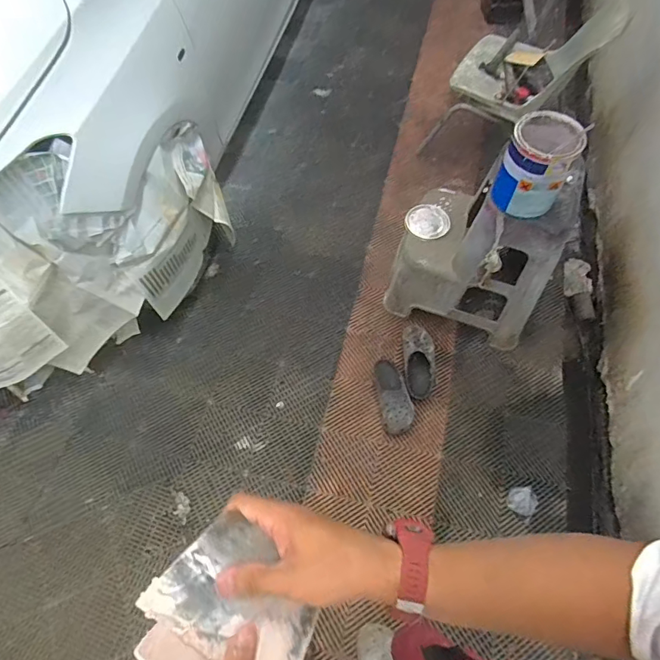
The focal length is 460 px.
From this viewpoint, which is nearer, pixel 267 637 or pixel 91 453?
pixel 267 637

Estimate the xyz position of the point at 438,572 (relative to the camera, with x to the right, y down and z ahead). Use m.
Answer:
(0.097, 0.216, 0.414)

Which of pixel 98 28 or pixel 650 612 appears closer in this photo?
pixel 650 612

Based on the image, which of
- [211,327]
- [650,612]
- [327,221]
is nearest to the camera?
[650,612]

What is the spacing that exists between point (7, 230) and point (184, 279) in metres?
0.57

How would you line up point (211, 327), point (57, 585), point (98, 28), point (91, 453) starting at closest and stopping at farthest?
point (98, 28) → point (57, 585) → point (91, 453) → point (211, 327)

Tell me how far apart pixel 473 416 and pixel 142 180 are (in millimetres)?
1279

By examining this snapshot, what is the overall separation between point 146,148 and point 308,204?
83.0 cm

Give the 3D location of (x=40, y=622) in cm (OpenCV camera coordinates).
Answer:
(-78.4, 79.1, 125.4)

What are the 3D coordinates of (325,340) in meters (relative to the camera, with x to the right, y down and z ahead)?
(-0.017, 0.040, 1.757)

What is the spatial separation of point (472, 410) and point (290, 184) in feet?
4.02

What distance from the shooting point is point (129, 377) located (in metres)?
1.67

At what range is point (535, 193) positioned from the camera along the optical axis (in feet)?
3.90

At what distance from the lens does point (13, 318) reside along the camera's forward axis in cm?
119.9

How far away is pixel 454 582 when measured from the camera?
411 mm

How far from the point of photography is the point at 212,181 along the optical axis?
168.0 centimetres

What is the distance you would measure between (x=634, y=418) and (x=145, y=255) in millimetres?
1625

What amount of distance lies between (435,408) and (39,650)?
132.1 cm

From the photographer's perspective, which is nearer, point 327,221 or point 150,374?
point 150,374

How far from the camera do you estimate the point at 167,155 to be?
1407 millimetres

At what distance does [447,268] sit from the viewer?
1.54m

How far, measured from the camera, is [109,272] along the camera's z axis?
1.34 meters

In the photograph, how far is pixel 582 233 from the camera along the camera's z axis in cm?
221.6
